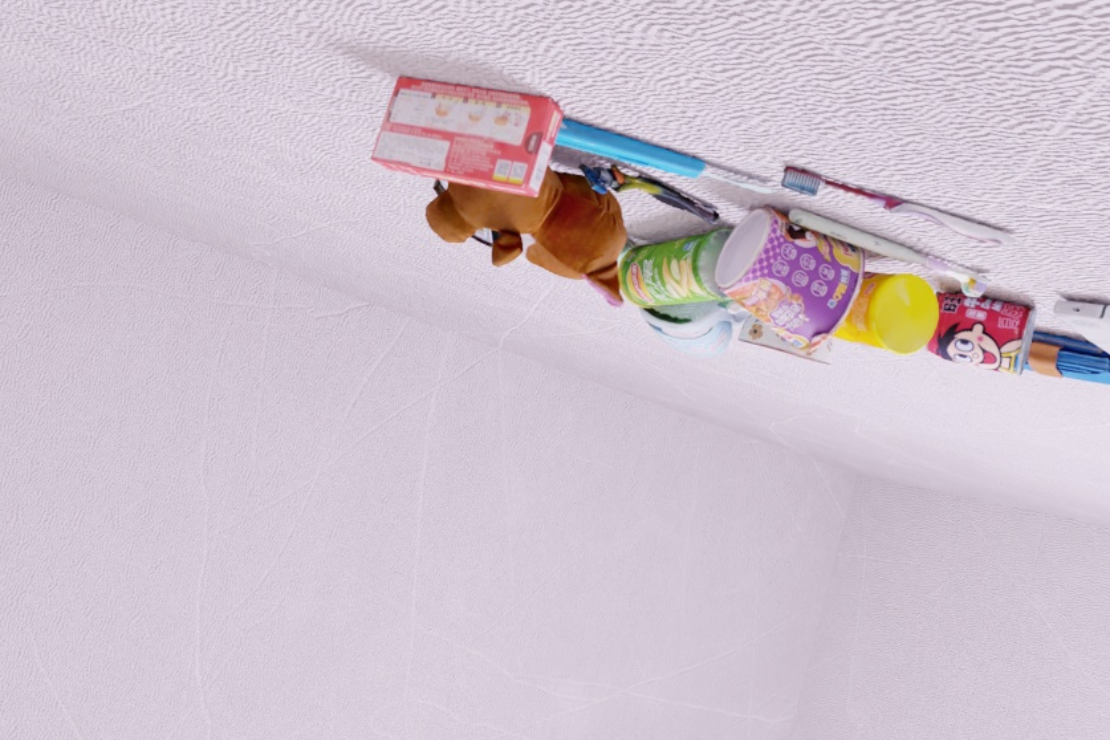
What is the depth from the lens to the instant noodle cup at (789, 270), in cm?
107.5
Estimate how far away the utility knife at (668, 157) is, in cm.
99.2
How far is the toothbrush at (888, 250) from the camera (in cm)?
105.7
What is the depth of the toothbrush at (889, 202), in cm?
93.6
